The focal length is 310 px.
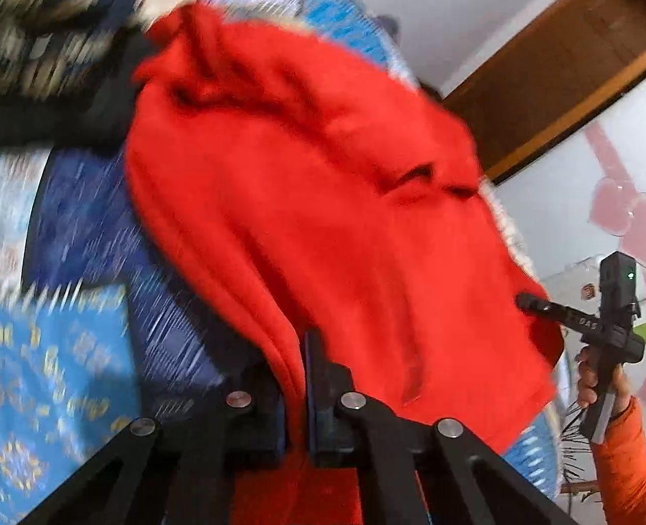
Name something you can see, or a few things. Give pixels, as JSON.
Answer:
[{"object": "red garment", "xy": [323, 198]}, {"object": "orange sleeve", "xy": [637, 497]}]

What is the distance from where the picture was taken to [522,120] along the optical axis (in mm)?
1512

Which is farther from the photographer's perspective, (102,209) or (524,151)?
(524,151)

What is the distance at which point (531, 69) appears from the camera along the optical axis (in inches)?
53.47

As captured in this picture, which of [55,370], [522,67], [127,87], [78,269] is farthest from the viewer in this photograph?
[522,67]

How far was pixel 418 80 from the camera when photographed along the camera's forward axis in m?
1.854

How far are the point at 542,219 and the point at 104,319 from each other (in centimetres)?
140.5

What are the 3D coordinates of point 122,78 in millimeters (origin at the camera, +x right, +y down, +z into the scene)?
(-173, -164, 195)

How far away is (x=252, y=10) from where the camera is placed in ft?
0.999

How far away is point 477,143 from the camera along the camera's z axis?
5.974ft

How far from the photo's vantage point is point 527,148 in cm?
102.4

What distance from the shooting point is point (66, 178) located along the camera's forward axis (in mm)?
173

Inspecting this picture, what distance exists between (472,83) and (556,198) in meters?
1.263

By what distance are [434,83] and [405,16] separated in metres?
0.697

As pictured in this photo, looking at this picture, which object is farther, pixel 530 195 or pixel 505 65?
pixel 505 65

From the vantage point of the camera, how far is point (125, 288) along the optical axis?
0.550 ft

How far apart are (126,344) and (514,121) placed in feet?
7.089

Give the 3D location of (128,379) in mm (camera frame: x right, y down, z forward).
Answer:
(-115, 71, 150)
